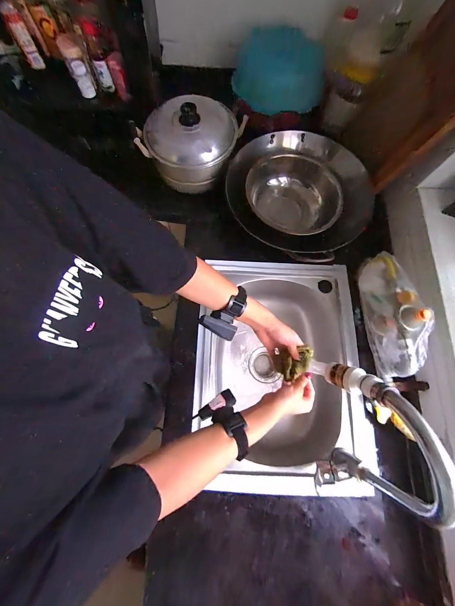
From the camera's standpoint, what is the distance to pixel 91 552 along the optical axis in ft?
0.823

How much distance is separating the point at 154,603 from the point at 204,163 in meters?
1.254

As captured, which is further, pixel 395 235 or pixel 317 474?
pixel 395 235

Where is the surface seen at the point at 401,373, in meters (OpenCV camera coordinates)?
(0.355, 0.142, 0.519)

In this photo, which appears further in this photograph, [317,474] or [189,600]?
[189,600]

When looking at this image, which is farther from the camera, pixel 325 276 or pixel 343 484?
pixel 325 276

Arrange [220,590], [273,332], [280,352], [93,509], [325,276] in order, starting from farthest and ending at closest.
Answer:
[220,590]
[325,276]
[280,352]
[273,332]
[93,509]

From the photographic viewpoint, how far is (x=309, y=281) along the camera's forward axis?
69.4 cm

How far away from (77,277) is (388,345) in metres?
0.587

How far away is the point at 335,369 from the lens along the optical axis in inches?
17.92

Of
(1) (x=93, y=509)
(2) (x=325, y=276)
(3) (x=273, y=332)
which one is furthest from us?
(2) (x=325, y=276)

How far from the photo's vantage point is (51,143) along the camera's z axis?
0.622 m

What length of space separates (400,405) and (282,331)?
8.29 inches

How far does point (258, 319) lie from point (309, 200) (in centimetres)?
44.9

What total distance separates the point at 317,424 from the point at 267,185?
68.3cm

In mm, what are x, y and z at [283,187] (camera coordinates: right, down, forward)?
(166, -347, 728)

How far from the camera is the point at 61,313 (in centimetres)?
22.3

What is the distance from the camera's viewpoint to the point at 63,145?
2.079 ft

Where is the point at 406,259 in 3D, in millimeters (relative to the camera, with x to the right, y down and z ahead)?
(544, -135, 764)

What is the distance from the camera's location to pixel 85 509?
275 mm

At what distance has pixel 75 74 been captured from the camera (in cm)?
66.3

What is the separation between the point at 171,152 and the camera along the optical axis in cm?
59.4

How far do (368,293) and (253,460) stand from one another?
0.474 meters
